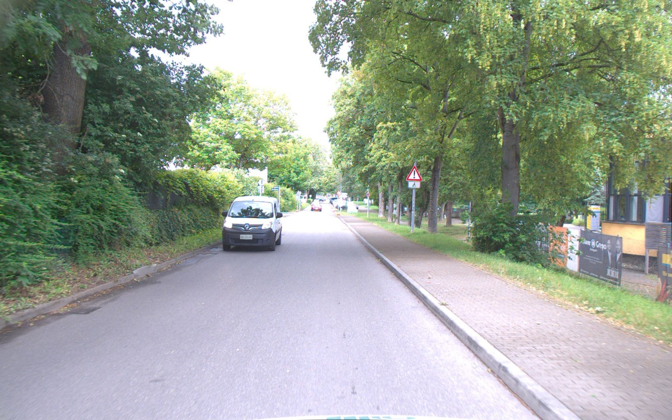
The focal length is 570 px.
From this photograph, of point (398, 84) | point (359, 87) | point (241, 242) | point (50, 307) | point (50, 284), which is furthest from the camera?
point (359, 87)

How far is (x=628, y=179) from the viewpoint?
16.7m

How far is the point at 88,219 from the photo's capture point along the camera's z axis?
35.5ft

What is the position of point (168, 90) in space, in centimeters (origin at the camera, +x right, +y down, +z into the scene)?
(-391, -249, 1276)

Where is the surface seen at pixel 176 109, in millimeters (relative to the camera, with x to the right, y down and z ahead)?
(-3819, -2152, 13071)

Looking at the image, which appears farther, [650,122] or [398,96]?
[398,96]

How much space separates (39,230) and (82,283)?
1.32m

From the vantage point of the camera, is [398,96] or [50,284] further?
[398,96]

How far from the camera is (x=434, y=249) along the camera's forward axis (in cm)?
1845

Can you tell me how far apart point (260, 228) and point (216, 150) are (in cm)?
3589

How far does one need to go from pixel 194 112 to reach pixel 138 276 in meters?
4.60

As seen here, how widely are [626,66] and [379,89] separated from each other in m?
11.6

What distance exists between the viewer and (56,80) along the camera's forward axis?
1166cm

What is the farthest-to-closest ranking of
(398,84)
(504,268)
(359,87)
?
(359,87) > (398,84) > (504,268)

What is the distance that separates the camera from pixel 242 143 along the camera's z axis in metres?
56.1

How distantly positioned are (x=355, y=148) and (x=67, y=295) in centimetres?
3522

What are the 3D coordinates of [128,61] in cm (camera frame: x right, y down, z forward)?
(-461, -299, 1227)

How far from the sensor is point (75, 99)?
11841mm

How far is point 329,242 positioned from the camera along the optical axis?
24.0 meters

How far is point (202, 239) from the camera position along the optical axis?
19344mm

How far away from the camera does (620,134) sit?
1380cm

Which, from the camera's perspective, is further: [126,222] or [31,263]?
[126,222]

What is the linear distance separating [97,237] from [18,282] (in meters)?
3.40
